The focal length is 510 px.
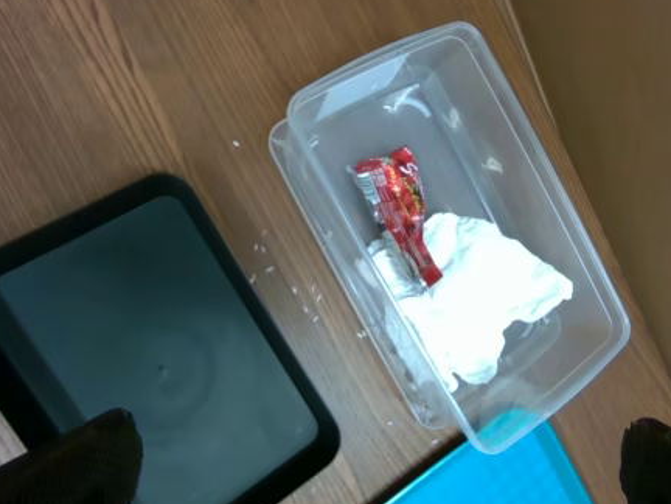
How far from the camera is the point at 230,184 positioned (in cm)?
45.7

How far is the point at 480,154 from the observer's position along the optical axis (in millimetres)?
491

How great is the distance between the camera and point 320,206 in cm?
46.4

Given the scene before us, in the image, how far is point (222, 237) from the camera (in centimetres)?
45.0

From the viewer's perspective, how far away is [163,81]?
17.77 inches

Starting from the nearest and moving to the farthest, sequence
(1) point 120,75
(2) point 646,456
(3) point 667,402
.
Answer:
1. (2) point 646,456
2. (1) point 120,75
3. (3) point 667,402

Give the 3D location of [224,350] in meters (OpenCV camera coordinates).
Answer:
(-0.093, 0.084, 0.437)

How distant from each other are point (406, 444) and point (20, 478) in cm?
44.3

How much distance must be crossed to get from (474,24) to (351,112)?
0.623 ft

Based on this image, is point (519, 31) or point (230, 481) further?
point (519, 31)

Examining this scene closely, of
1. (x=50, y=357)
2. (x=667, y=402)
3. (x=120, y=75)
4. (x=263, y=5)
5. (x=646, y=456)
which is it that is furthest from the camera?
(x=667, y=402)

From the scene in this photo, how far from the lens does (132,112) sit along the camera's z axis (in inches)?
17.41

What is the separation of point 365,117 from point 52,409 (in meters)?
0.36

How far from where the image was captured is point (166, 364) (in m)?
0.42

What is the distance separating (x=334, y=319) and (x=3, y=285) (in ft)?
0.85

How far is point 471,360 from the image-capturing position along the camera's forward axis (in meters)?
0.47

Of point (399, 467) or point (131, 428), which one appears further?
point (399, 467)

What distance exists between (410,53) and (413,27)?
0.13m

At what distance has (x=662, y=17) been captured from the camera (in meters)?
0.41

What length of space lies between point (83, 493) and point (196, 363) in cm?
36.2

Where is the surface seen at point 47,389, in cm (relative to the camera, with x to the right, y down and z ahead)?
(-21.8, 10.5, 40.2)

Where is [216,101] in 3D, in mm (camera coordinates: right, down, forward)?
(-104, -133, 461)
